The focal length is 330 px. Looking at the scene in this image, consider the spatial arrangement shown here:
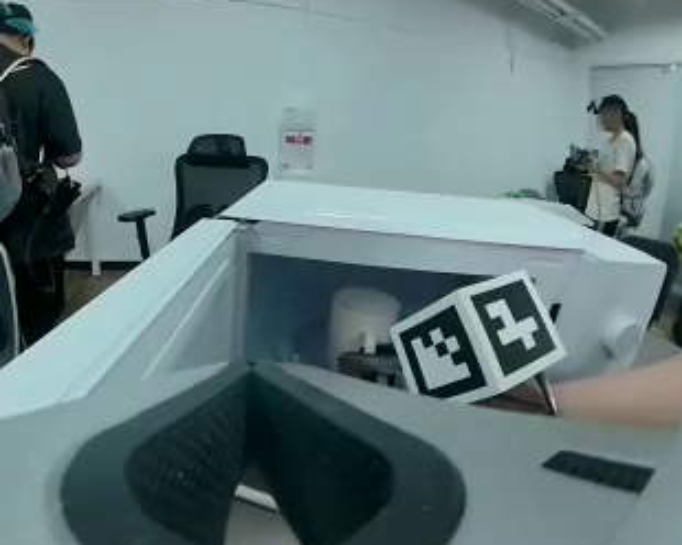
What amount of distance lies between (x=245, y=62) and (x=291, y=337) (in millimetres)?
2302

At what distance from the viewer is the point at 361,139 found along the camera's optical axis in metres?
2.649

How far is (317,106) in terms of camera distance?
7.817 feet

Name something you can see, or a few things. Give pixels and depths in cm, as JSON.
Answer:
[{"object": "cup", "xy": [366, 321], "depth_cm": 39.2}]

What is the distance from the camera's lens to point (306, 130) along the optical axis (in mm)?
2390

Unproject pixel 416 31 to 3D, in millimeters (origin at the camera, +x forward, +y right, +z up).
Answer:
(2526, 792, 2063)

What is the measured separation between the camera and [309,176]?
256.2cm

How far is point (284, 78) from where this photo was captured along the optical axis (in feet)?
7.177

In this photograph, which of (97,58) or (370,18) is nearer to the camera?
(97,58)

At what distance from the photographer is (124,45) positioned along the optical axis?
158.9 cm

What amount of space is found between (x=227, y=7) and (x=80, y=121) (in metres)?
1.389

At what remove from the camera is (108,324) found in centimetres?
11.6

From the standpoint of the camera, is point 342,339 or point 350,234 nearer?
point 350,234

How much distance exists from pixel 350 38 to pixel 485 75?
156.9 cm

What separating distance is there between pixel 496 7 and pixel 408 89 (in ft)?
5.281

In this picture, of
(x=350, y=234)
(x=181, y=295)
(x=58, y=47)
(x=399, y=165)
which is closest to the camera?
(x=181, y=295)

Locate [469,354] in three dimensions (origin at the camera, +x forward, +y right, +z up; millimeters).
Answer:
(209, 78, -51)

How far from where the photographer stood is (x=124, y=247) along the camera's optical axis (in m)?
2.127
